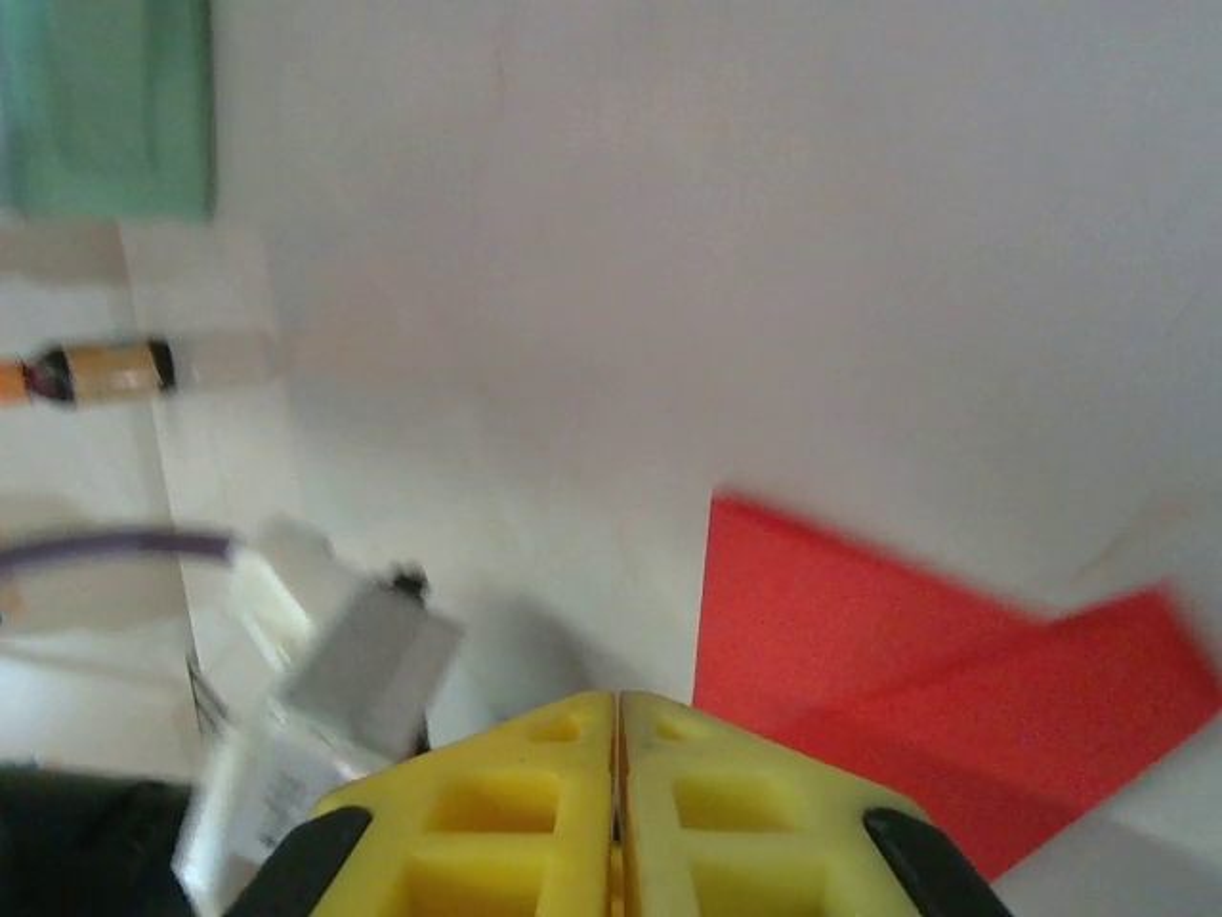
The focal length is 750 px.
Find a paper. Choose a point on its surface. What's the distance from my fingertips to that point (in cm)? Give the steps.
Where the fingertips would meet: pixel (618, 727), depth ≈ 9.4 cm
Paper: pixel (860, 669), depth ≈ 13.3 cm
Ahead = object depth - fingertip depth = 13.3 - 9.4 = 3.9 cm
Right of the fingertips ≈ 4.4 cm
Down from the fingertips ≈ 0.4 cm
Total distance = √(ahead² + right² + down²) = √(3.9² + 4.4² + 0.4²) = 5.9 cm
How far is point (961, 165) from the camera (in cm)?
10.5
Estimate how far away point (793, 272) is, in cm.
12.9
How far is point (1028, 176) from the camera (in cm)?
9.9
